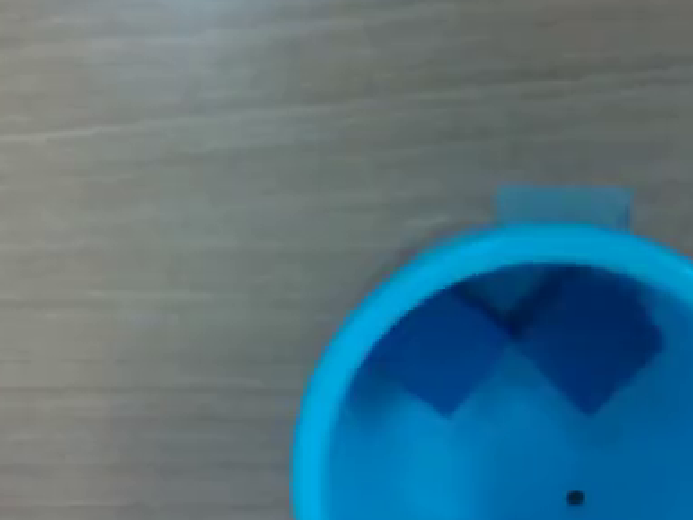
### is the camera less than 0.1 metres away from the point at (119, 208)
No

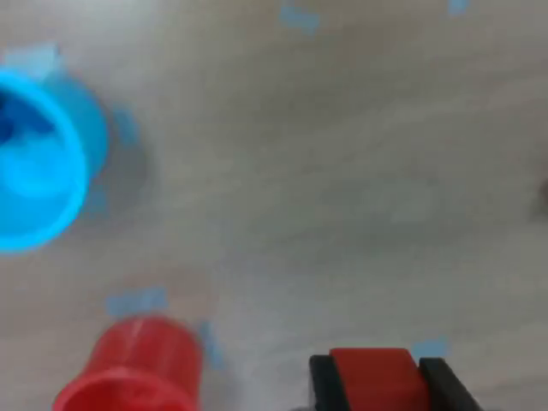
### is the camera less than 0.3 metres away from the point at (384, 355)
Yes

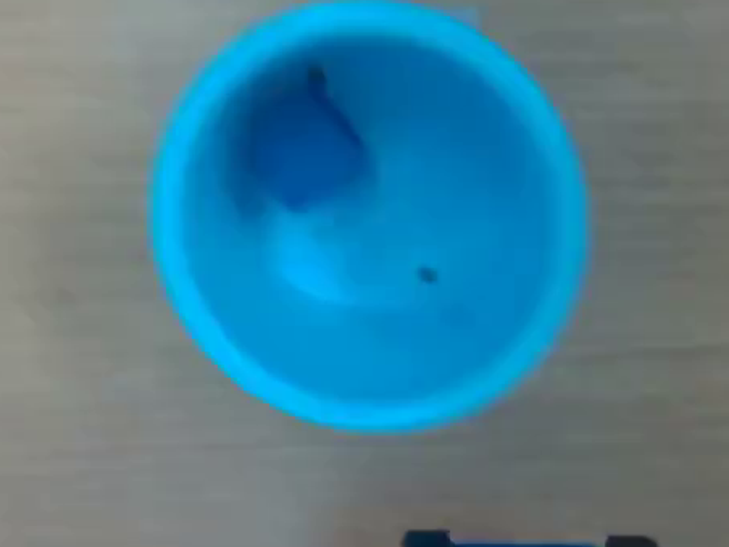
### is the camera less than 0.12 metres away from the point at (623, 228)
No

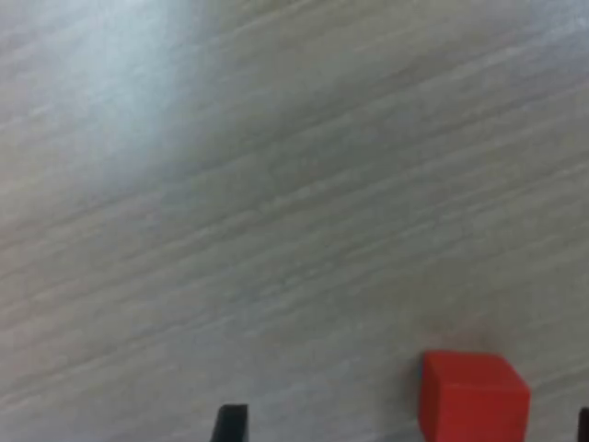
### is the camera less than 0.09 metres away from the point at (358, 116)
No

